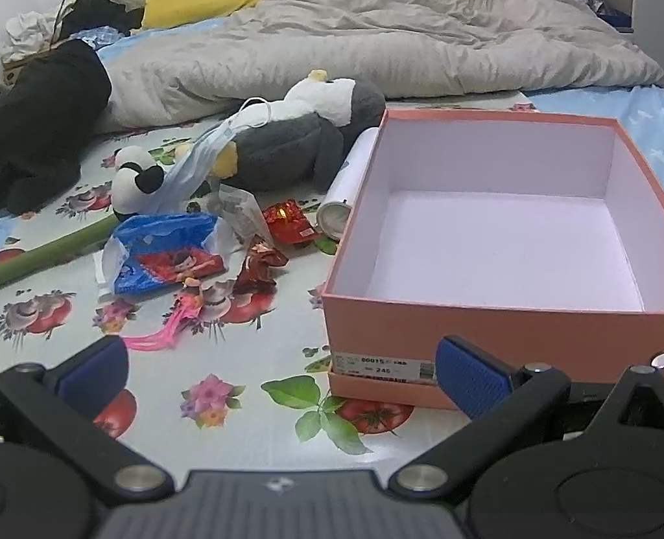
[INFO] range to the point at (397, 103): 85 centimeters
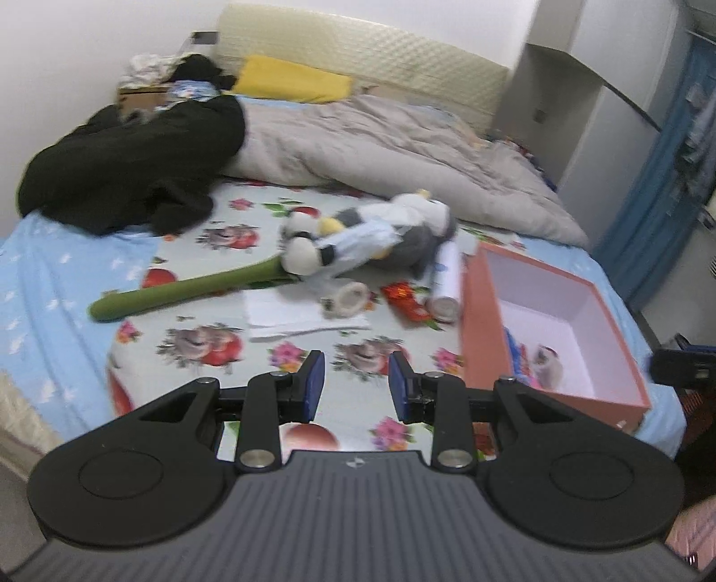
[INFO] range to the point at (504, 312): 65 centimeters
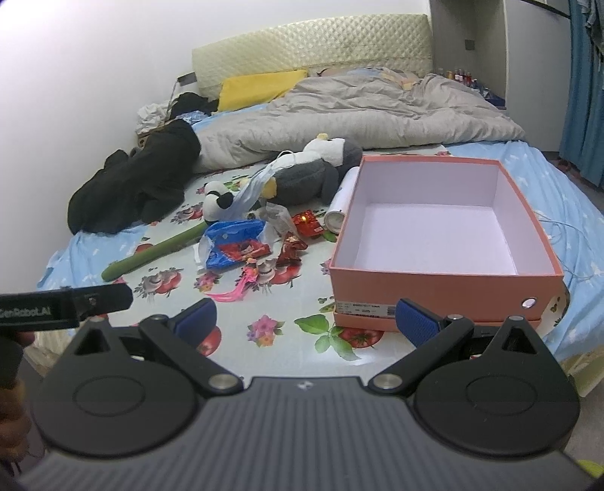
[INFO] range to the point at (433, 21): 151 centimeters
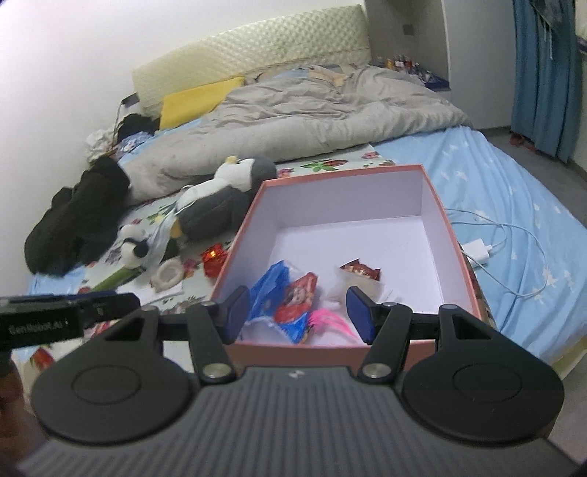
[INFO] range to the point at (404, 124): 77 centimeters
